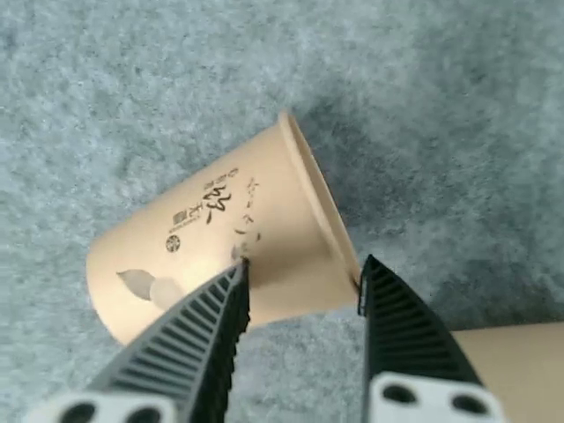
how much further back is the spot at pixel (441, 314) compared to the spot at pixel (530, 379)
A) 3.6 inches B) 1.2 inches C) 2.1 inches
Answer: C
Can you tell how far the paper cup at (204, 239) is from the camera?
A) 11.4 inches B) 5.5 inches
Answer: B
Estimate the camera's range to the spot at pixel (382, 278).
A) 4.6 inches B) 2.7 inches
Answer: A
What is the direct line distance between the paper cup at (204, 239) and the spot at pixel (530, 379)?
A) 19.5 inches B) 4.8 inches C) 2.4 inches D) 9.7 inches
Answer: B
depth of the spot at pixel (129, 55)
A) 3.8 inches B) 1.1 inches C) 2.1 inches D) 6.8 inches
Answer: D
From where this photo was taken, how far away is the spot at pixel (4, 33)?
A) 1.7 inches B) 2.7 inches C) 6.8 inches D) 4.3 inches
Answer: C
The spot at pixel (251, 75): more than 3.9 inches from the lens or not?
A) No B) Yes
Answer: B
